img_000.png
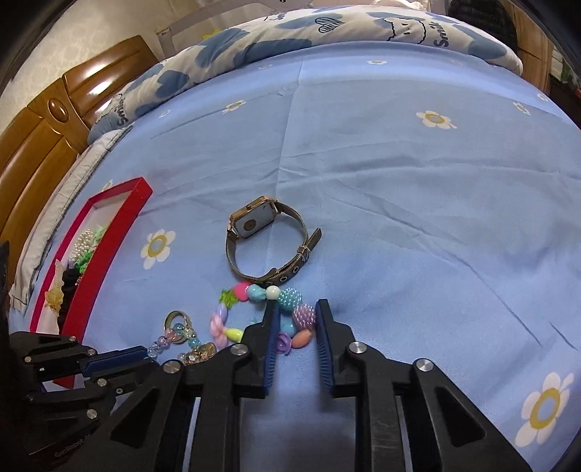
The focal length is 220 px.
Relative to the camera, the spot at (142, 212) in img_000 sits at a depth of 0.23 m.
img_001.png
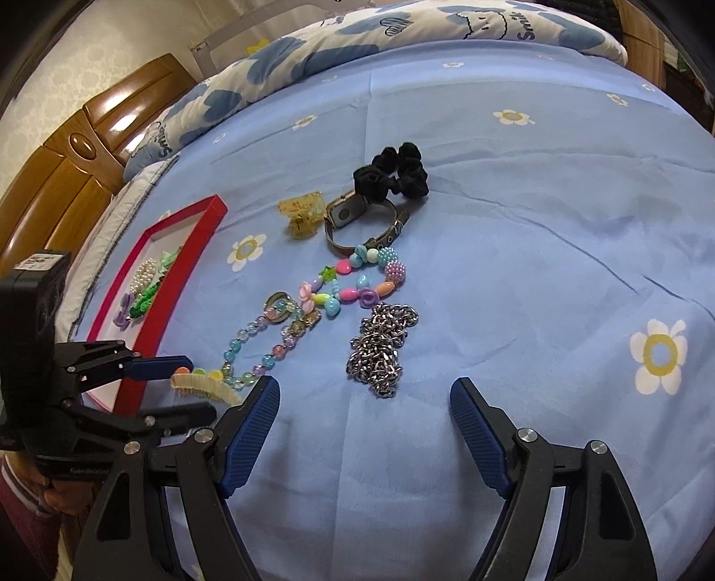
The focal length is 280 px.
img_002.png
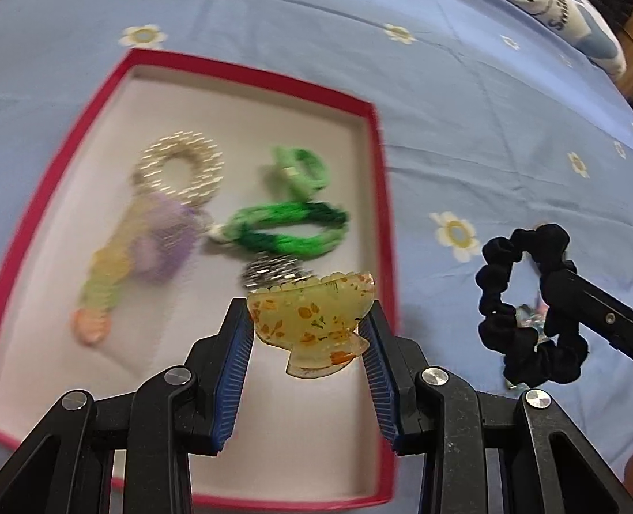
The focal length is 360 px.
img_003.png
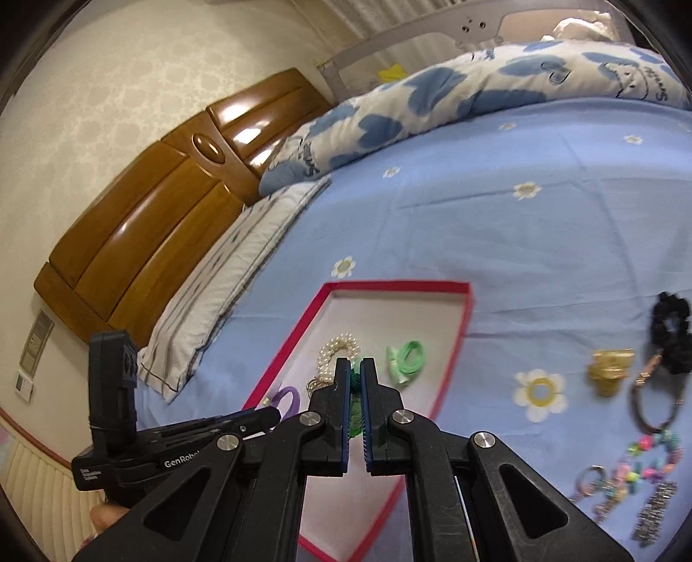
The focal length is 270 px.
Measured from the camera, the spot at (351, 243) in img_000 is 0.14 m away.
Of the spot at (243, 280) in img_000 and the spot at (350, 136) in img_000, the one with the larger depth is the spot at (350, 136) in img_000.
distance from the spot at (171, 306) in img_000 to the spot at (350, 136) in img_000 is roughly 0.22 m
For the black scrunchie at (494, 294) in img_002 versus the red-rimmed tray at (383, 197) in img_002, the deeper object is the red-rimmed tray.
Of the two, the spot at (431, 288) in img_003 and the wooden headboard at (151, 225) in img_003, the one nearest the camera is the spot at (431, 288) in img_003.
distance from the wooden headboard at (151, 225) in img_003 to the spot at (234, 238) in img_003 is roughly 0.37 m
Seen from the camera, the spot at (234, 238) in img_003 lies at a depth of 0.74 m.
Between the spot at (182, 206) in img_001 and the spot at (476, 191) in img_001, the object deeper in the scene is the spot at (182, 206) in img_001.
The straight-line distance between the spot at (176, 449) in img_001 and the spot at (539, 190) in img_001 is 0.27 m.
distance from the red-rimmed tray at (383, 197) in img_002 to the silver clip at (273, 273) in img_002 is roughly 0.09 m
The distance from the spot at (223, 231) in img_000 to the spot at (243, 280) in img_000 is 0.05 m.
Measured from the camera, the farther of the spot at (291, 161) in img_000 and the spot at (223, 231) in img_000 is the spot at (291, 161) in img_000.
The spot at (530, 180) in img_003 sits 0.32 m from the camera.
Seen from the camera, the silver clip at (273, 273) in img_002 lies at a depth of 0.20 m.
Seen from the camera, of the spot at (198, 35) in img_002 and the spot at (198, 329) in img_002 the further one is the spot at (198, 35) in img_002.
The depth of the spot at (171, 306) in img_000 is 0.14 m.
